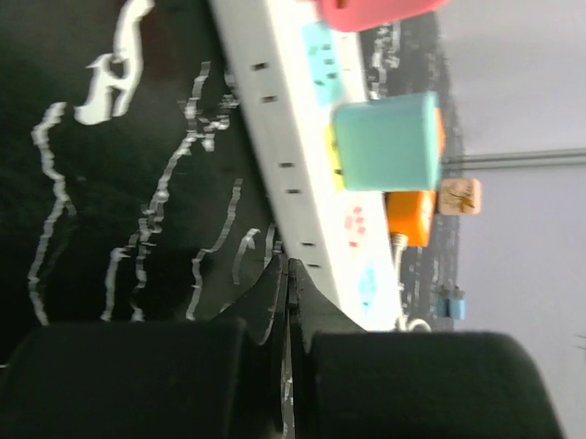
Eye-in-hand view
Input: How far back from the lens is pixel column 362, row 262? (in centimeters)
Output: Maybe 20.5 cm.
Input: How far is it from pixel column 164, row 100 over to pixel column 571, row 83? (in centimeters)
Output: 74.6 cm
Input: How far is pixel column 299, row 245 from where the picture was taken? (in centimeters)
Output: The depth is 18.0 cm.
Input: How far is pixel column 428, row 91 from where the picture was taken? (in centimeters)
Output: The depth is 49.6 cm.
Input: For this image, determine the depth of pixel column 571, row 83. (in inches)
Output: Close to 24.3 in.
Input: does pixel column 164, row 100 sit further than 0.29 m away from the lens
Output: no
